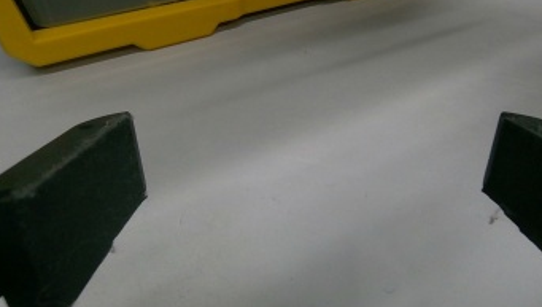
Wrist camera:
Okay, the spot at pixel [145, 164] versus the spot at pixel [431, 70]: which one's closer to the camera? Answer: the spot at pixel [145, 164]
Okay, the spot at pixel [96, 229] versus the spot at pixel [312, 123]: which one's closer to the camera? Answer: the spot at pixel [96, 229]
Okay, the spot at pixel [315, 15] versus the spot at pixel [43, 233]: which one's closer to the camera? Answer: the spot at pixel [43, 233]
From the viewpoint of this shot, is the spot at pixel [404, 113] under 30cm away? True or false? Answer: true
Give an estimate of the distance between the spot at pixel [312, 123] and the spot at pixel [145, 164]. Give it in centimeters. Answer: approx. 9.4cm
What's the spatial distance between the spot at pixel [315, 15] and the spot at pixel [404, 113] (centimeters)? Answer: approx. 13.8cm
